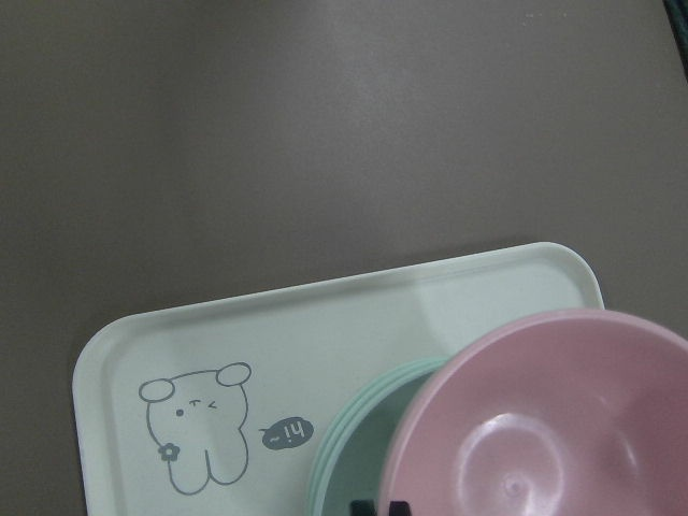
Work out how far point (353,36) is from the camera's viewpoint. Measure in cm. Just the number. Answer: 33
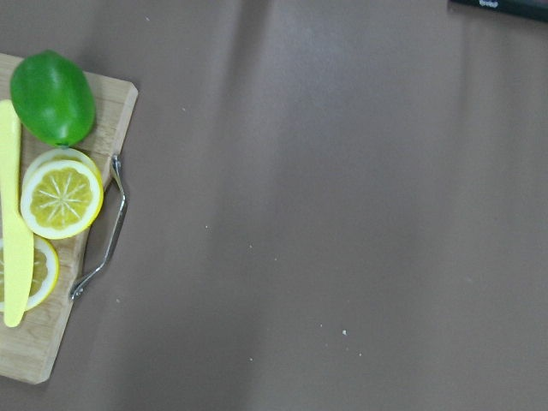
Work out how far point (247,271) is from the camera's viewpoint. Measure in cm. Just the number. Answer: 31
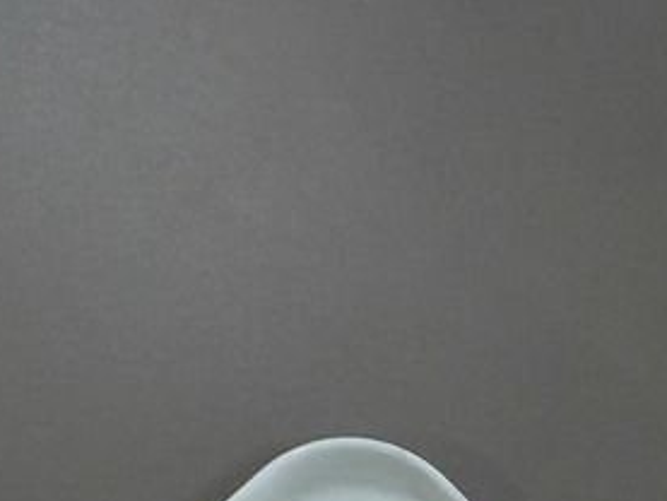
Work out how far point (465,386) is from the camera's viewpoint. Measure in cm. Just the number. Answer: 32
